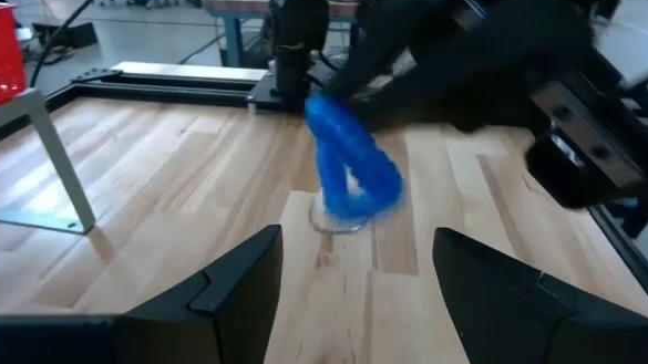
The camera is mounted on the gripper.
Which one is more in the foreground, point (327, 149) or point (575, 258)? Answer in JSON.
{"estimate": "point (327, 149)"}
Estimate, in the real 3D scene, the distance from point (183, 258) to point (92, 75). [centimeters] Answer in JSON.
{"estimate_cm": 50.1}
Estimate how far from the lens point (183, 258) is. [centimeters] Answer in JSON.
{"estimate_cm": 31.6}
How do point (350, 321) and point (431, 102) compare, which is closer to the camera? Answer in JSON.
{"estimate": "point (431, 102)"}
I want to know how far point (92, 75) is from the camera. [centimeters] Answer in JSON.
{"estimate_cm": 63.5}
Need depth of point (33, 362) from the camera. [centimeters] Answer in JSON.
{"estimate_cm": 3.5}
